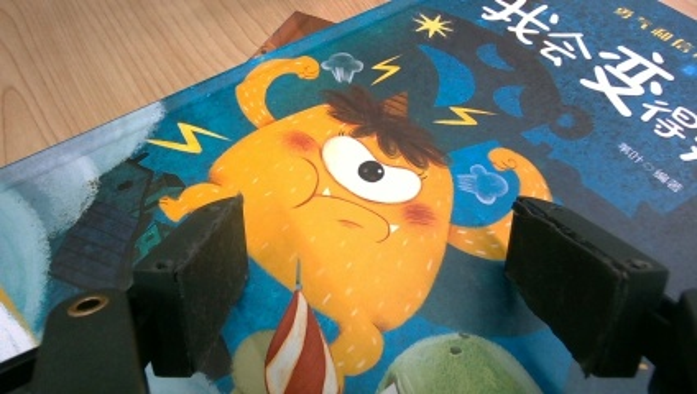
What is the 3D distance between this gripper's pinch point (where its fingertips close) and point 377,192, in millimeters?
8

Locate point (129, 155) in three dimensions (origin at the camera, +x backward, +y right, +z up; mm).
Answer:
(-123, -76, 14)

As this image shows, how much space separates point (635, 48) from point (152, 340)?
19.9 centimetres

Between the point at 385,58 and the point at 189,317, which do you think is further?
the point at 385,58

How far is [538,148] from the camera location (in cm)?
12.3

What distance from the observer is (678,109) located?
133 millimetres

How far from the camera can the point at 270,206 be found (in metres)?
0.113

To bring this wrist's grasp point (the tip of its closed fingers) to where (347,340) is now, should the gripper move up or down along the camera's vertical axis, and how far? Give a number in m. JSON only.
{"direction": "down", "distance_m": 0.031}

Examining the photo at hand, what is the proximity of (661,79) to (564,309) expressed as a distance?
0.127 m

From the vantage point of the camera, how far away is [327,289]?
0.100 metres

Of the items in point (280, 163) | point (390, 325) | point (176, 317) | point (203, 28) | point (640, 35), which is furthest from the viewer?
point (203, 28)

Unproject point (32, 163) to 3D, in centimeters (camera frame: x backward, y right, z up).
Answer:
(-12.1, -10.8, 1.1)

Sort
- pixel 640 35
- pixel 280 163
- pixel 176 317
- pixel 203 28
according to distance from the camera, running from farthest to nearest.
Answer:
pixel 203 28
pixel 640 35
pixel 280 163
pixel 176 317

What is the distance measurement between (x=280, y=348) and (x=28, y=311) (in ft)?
0.231

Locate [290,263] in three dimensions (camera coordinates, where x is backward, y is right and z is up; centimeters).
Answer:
(-10.3, -1.7, -1.9)

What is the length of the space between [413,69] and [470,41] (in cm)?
3.1

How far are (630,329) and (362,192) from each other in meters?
0.074

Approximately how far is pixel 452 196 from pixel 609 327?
5.9 cm

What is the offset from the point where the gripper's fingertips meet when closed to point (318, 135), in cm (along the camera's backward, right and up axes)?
(-1.4, -1.9, 2.8)

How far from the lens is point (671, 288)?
100mm

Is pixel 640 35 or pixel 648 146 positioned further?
pixel 640 35

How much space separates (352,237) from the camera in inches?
4.23

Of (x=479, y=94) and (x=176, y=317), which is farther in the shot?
(x=479, y=94)

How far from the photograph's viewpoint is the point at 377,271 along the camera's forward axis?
0.102 m

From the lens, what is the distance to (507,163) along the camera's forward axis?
0.120 metres

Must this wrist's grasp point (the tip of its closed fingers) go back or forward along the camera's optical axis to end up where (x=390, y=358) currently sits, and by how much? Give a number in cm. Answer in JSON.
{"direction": "back", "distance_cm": 2.1}

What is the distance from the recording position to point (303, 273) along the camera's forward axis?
10.2 cm
